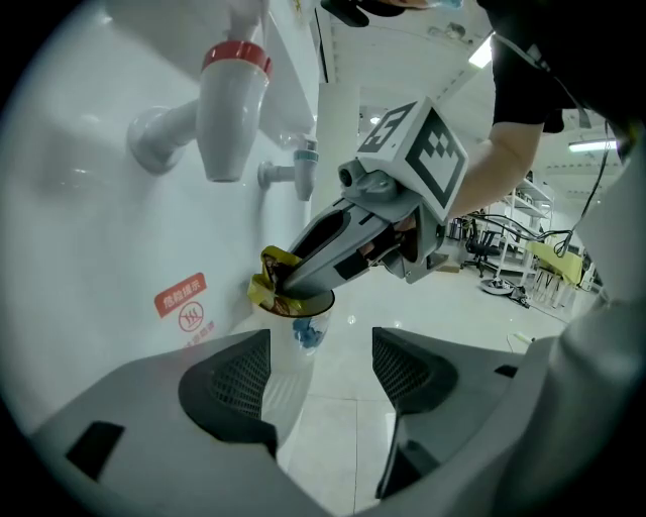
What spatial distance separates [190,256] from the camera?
0.235ft

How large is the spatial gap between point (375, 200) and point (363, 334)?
0.882m

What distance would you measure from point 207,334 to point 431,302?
1.555m

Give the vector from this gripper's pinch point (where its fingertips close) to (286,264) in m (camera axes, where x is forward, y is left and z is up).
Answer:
(0.015, 0.039, 0.048)

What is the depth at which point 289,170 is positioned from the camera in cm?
12.8

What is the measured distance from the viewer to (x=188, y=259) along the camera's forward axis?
70mm

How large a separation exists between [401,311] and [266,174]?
3.992 feet

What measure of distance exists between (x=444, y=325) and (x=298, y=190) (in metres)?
1.306

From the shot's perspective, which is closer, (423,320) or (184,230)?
(184,230)

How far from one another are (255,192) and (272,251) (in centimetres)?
5.8

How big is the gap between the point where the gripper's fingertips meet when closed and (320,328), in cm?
1.1

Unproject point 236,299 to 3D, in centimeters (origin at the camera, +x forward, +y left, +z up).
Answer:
(11.6, 7.3, -3.5)

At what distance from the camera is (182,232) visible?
0.065 meters

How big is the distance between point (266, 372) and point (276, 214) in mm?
151

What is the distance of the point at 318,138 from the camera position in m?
1.037

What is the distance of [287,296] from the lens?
126mm

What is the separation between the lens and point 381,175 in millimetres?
110

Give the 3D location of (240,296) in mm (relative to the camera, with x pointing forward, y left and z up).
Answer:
(121, 72, -33)

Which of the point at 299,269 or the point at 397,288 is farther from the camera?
the point at 397,288

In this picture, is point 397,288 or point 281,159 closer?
point 281,159

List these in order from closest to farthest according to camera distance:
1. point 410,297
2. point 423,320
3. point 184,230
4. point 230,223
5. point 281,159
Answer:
point 184,230, point 230,223, point 281,159, point 423,320, point 410,297

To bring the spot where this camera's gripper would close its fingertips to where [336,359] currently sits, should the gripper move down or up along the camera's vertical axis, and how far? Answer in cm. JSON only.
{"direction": "down", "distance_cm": 43.3}

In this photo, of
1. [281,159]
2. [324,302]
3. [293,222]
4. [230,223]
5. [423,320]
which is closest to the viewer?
[230,223]

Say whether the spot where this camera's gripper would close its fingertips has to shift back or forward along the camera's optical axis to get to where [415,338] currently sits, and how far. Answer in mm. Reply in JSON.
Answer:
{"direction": "back", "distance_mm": 60}

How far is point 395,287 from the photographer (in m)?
1.387

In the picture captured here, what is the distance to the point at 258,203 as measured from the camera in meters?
0.132

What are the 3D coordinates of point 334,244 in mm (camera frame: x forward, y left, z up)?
(115, -9, 10)
